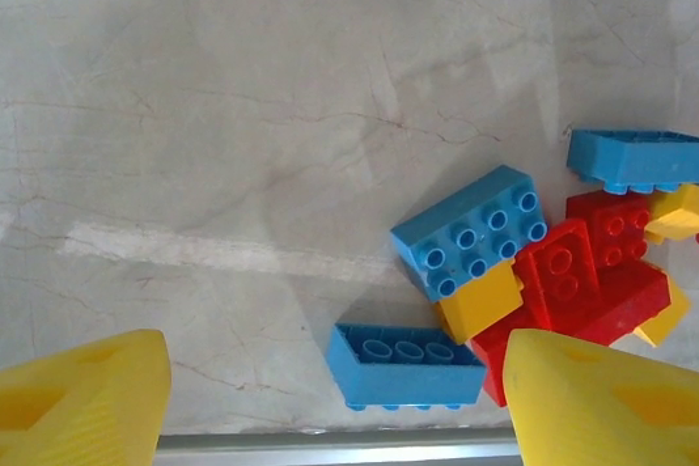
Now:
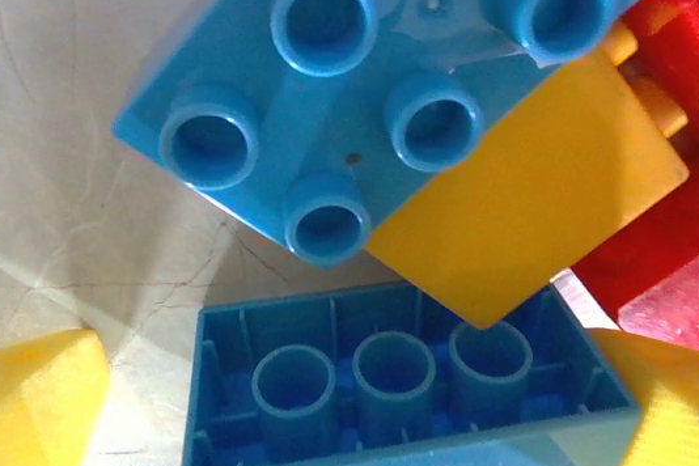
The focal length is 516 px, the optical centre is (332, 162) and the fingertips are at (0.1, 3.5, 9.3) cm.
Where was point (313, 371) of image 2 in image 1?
[383, 348]
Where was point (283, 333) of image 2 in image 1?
[368, 335]
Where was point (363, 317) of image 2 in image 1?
[393, 336]
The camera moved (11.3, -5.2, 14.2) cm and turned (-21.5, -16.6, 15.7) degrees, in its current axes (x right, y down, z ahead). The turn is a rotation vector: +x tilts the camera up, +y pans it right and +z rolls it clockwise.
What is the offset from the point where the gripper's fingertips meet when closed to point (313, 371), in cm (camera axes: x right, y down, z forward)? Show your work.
In image 1: (383, 348)
Lens distortion: small
Without the rotation = (383, 348) rotated by (21.5, 16.6, -15.7) degrees = (560, 112)
Parallax in y = 112 − 371 = -259 px
Pixels from centre = 112 − 162 = -50 px
Depth = (focal length × move down − pixels from centre × move ahead) / parallax = (516 × (-5.2) − (-50) × 14.2) / (-259) = (-2683.2 − (-710)) / (-259) = -1973.2 / (-259) = 7.6 cm
Right of the camera = (x − centre x) × depth / focal length = (313 − 332) × 7.6 / 516 = -0.3 cm
Down from the camera = (y − centre y) × depth / focal length = (371 − 162) × 7.6 / 516 = 3.1 cm
Offset = (right, down, depth) − fingertips = (-0.3, 3.1, 7.6) − (0.1, 3.5, 9.3) = (-0.4, -0.4, -1.7) cm
Between the fingers? maybe
